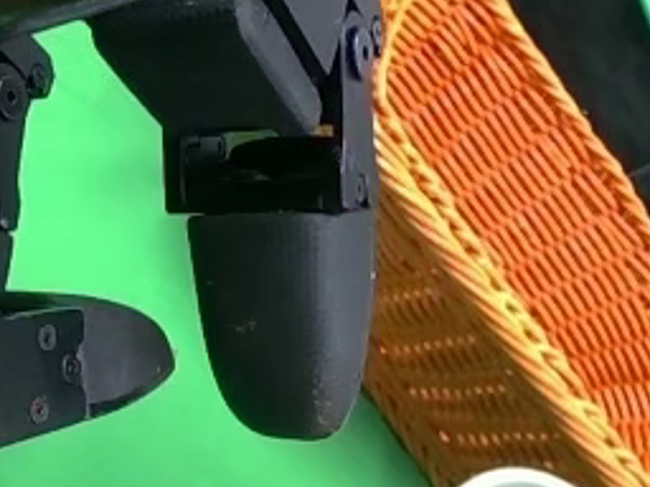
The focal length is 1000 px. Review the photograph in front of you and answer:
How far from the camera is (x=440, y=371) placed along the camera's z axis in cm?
35.9

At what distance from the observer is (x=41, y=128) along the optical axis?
0.303m

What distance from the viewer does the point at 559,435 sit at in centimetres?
33.8

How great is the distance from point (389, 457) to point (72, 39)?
194 millimetres

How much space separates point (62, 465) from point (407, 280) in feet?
0.433

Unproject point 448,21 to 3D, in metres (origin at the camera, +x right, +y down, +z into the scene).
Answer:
(0.054, -0.099, 0.448)

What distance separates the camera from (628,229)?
483 millimetres

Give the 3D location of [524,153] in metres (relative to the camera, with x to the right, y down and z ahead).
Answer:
(0.091, -0.042, 0.470)

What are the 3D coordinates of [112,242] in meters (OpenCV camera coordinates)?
(-0.067, 0.000, 0.308)

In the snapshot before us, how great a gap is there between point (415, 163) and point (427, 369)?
89mm

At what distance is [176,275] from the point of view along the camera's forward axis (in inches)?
12.82

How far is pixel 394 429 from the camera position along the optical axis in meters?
0.390

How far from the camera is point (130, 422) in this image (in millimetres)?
285

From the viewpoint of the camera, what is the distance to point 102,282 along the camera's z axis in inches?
11.72

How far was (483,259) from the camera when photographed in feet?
1.027
